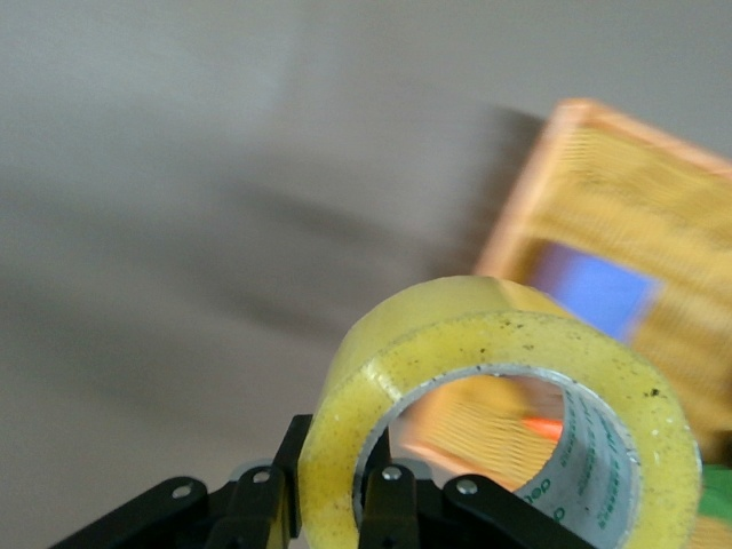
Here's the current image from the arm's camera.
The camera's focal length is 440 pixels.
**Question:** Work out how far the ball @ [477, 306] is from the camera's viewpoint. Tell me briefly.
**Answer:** I don't see the ball anywhere in the frame.

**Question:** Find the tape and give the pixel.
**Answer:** [502, 332]

